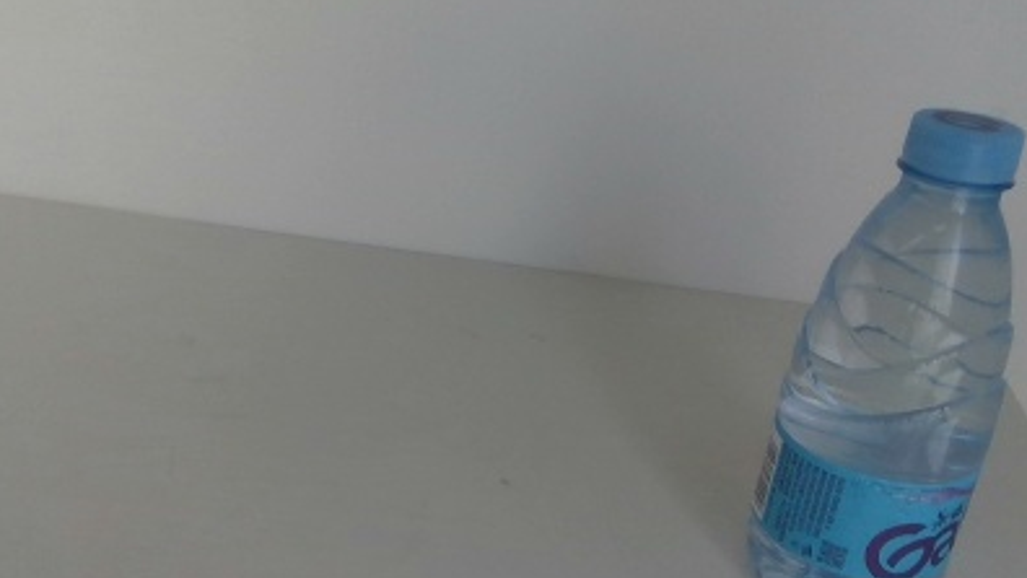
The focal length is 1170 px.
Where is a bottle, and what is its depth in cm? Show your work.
Pixel: (896, 384)
Opposite edges: (801, 337), (1001, 398)
Span in pixels = sqrt((1001 - 801)**2 + (398 - 337)**2) = 209 px
True span ~ 6.0 cm
Depth = focal length * true span / span in pixels = 1170 * 6.0 / 209 = 33.6 cm
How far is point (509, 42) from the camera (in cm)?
58.5
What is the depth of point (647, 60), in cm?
58.2
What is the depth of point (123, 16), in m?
0.601
